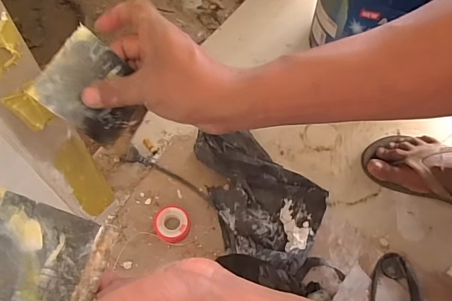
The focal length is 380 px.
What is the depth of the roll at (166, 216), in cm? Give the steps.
Edges: (171, 205), (172, 243)
Real span ≈ 5.9 cm
Apparent span = √((172 − 171)² + (243 − 205)²) = 38 px
Depth = focal length × real span / apparent span = 380 × 5.9 / 38 = 59.0 cm
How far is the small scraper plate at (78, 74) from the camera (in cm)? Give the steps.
Edges: (53, 56), (138, 124)
Real span ≈ 9.3 cm
Apparent span = √((138 − 53)² + (124 − 56)²) = 109 px
Depth = focal length × real span / apparent span = 380 × 9.3 / 109 = 32.4 cm
